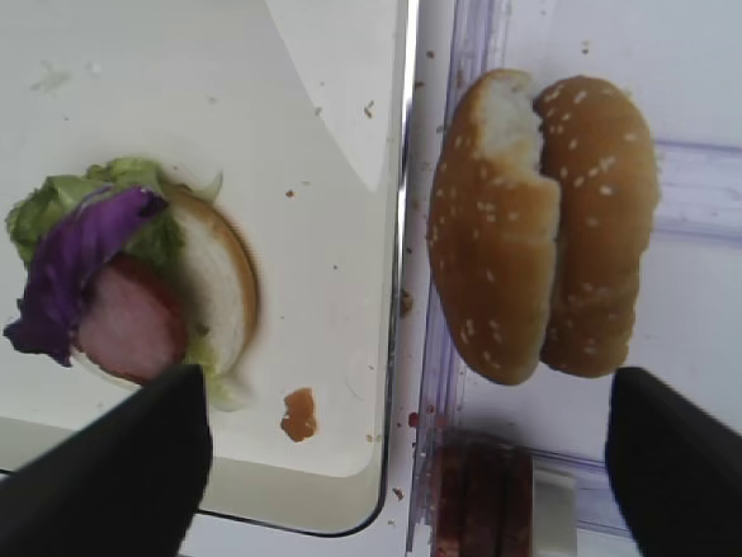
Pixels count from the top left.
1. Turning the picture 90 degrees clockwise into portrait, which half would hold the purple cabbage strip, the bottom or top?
top
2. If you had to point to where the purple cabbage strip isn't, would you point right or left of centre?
right
